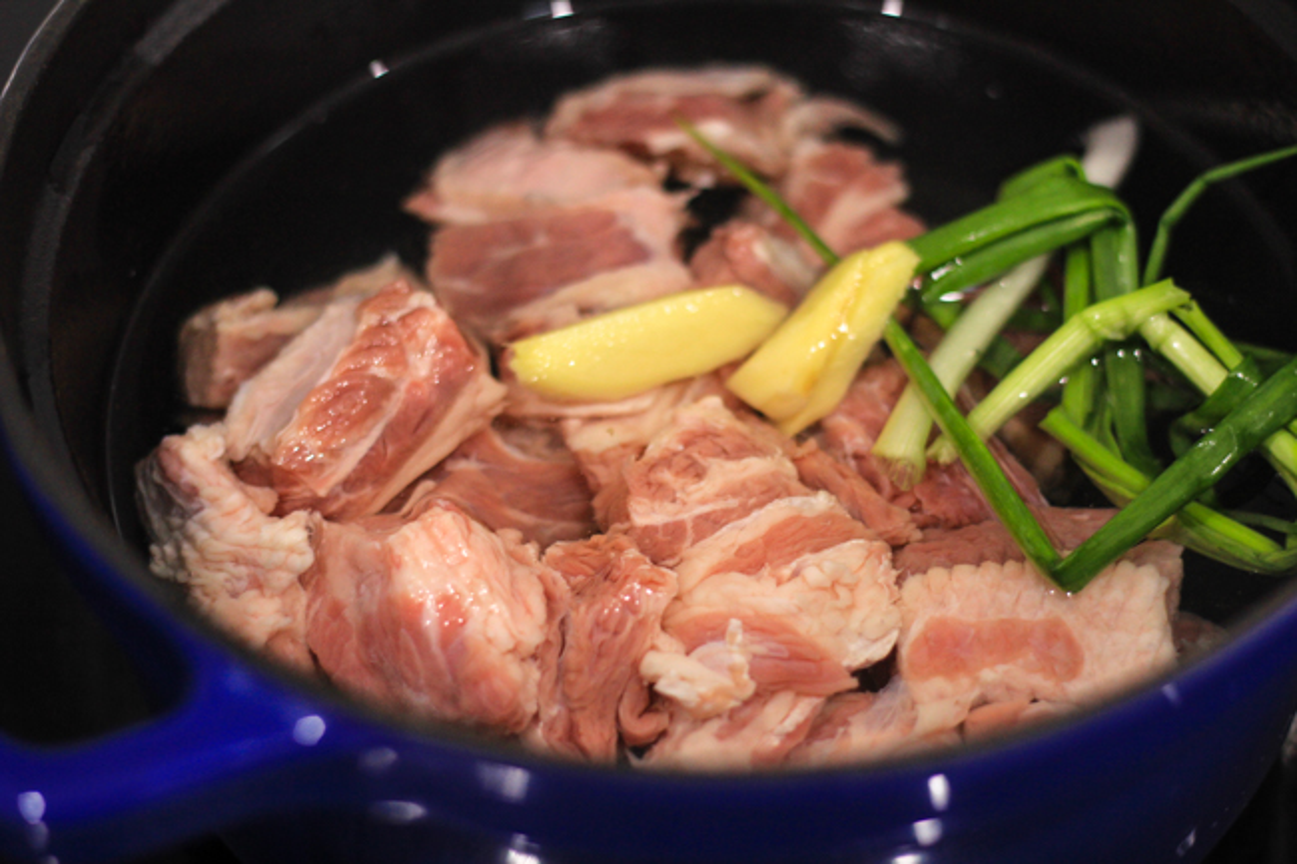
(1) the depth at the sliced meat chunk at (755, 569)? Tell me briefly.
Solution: The distance from the camera to the sliced meat chunk at (755, 569) is 250 millimetres.
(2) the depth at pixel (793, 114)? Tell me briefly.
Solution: The distance from the camera to pixel (793, 114) is 346 millimetres.
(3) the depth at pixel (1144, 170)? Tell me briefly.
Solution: The distance from the camera to pixel (1144, 170) is 322 millimetres.
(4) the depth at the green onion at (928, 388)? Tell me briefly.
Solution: The distance from the camera to the green onion at (928, 388) is 272 millimetres.
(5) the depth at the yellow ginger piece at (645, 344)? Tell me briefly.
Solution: The distance from the camera to the yellow ginger piece at (645, 344) is 284 millimetres.
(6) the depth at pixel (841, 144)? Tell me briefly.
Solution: The distance from the camera to pixel (841, 144) is 340 millimetres.
